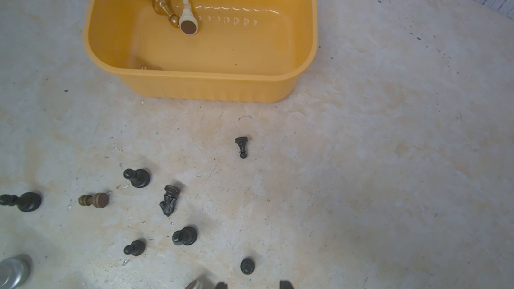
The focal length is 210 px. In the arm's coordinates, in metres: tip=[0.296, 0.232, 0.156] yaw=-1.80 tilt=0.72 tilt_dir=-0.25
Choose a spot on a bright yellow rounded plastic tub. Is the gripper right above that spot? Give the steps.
Bright yellow rounded plastic tub: at (248, 53)
Going straight down, the gripper lands at: (252, 246)
Offset right in the picture ≈ -0.008 m
Offset up in the picture ≈ 0.233 m
Picture right, in the arm's axes = (cos(yaw), sin(yaw)) = (cos(-1.80), sin(-1.80)) = (-0.227, -0.974)
Picture up, in the arm's axes = (-sin(yaw), cos(yaw)) = (0.974, -0.227)
Move = offset right × picture right + offset up × picture up = -0.008 × (-0.227, -0.974) + 0.233 × (0.974, -0.227) = (0.229, -0.045) m
Goal = tip + move = (0.296, 0.232) + (0.229, -0.045) = (0.525, 0.187) m
Length of the move = √(0.229² + (-0.045)²) = 0.233 m
Lined up (within 0.02 m)? 0.233 ≥ 0.02, so no
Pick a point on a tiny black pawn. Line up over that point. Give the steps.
Tiny black pawn: at (184, 237)
Going straight down, the gripper lands at: (252, 246)
Offset right in the picture ≈ -0.067 m
Offset up in the picture ≈ 0.010 m
Picture right, in the arm's axes = (cos(yaw), sin(yaw)) = (cos(-1.80), sin(-1.80)) = (-0.227, -0.974)
Picture up, in the arm's axes = (-sin(yaw), cos(yaw)) = (0.974, -0.227)
Move = offset right × picture right + offset up × picture up = -0.067 × (-0.227, -0.974) + 0.010 × (0.974, -0.227) = (0.025, 0.063) m
Goal = tip + move = (0.296, 0.232) + (0.025, 0.063) = (0.321, 0.295) m
Length of the move = √(0.025² + 0.063²) = 0.068 m
Already lined up (within 0.02 m)? 0.068 ≥ 0.02, so no
